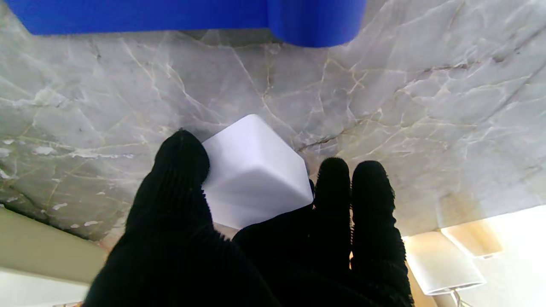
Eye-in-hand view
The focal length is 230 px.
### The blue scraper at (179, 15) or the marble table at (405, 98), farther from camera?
marble table

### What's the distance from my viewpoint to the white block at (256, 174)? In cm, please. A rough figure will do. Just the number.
10

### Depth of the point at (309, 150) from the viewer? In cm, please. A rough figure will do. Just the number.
14

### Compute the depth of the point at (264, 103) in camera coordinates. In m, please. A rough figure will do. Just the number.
0.11

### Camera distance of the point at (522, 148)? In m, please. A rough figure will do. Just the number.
0.18

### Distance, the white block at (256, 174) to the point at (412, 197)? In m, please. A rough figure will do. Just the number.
0.20

